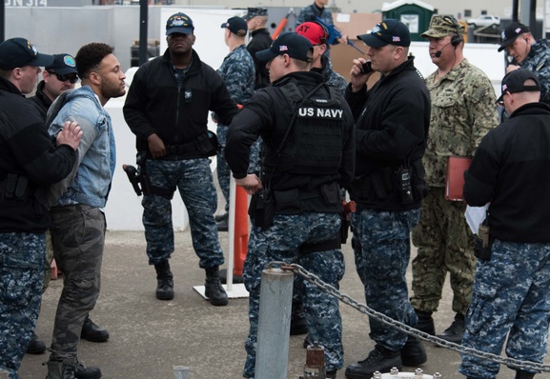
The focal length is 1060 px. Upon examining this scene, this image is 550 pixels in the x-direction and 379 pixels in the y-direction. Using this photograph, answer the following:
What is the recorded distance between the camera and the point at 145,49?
1543 centimetres

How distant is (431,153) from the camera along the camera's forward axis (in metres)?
6.57

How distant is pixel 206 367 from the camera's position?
20.6ft

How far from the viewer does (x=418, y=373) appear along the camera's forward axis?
3.21 metres

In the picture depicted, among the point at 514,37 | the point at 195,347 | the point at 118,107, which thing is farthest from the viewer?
the point at 118,107

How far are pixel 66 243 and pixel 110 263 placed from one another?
299 centimetres

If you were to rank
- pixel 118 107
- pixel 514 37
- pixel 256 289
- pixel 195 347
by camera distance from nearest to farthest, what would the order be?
pixel 256 289 → pixel 195 347 → pixel 514 37 → pixel 118 107

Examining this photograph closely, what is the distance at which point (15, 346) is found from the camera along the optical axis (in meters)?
5.32

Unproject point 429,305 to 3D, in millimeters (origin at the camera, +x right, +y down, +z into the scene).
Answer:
(980, 735, 6784)

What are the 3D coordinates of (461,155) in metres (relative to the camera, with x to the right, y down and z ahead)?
(1.14, -0.21, 6.51)

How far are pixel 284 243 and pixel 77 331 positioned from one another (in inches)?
48.9

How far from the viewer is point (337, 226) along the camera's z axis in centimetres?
560

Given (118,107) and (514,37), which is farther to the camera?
(118,107)

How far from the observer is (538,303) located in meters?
5.47

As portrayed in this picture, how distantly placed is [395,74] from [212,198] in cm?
199

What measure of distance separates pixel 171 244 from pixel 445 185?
2.17 m

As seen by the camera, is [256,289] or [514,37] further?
[514,37]

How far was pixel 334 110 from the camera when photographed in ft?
17.9

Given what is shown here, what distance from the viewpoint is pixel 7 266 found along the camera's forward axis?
17.2ft

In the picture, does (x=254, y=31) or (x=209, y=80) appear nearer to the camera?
(x=209, y=80)

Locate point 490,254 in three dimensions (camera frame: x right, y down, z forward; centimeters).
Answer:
(110, 33, 546)

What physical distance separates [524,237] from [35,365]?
9.69 ft

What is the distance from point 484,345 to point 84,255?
216 cm
